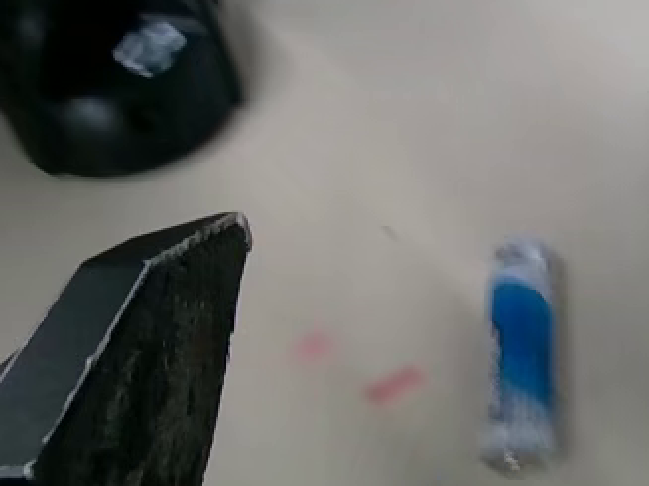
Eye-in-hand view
Let me know how far beyond point (485, 367) point (74, 205) sits along the viewing direction. Reply in plain English.
4 centimeters more distance.
Let me know how far beyond point (388, 471) point (141, 88) sits along the viewing direction. Reply in plain English.
6 centimeters more distance.
Let me know how far beyond point (405, 254) point (161, 123) sits along the viewing direction. Reply in plain English.
3 centimeters more distance.
Work out how far point (161, 123) is from point (451, 469). Reply in plain English.
11 centimeters
